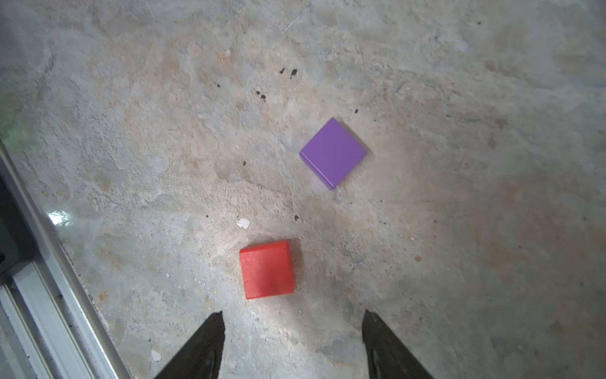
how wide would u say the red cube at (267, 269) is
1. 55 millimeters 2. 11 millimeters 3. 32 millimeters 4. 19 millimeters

3

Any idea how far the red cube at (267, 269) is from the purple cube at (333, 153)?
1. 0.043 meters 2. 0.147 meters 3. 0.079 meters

3

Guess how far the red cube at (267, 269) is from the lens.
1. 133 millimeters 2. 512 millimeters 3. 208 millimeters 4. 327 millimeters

1

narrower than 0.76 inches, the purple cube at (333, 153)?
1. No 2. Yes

1

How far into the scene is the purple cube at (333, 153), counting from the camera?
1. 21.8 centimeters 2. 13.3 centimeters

2

